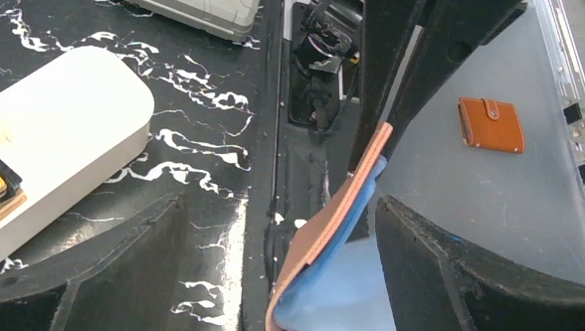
The point at <416, 43> and the point at <200, 97> differ in depth, and the closer of them is the point at <416, 43>.
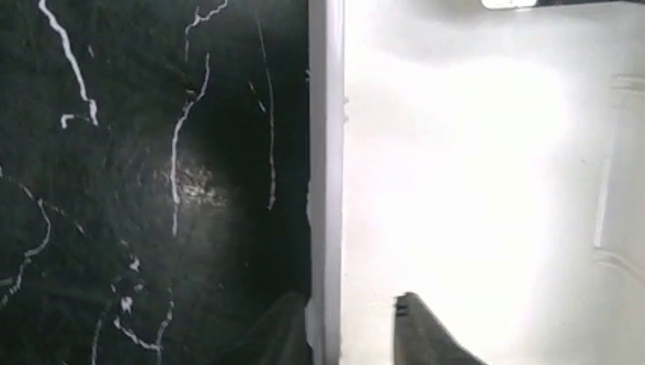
The point at <441, 106> and the point at <425, 322> differ in depth, and the closer of them is the point at <425, 322>.
